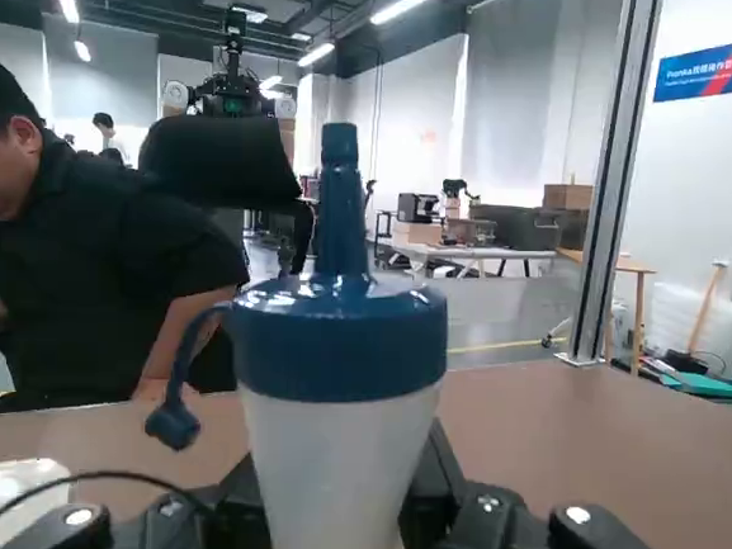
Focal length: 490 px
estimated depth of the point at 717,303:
2.93m.
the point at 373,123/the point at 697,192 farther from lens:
The point at 373,123.
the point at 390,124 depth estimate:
6.39m.
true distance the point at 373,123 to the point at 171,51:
2.61m.
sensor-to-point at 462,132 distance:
5.66m.
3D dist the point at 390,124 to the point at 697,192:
4.03m.
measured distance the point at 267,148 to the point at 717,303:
3.09m.
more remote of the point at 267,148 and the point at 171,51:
The point at 171,51.
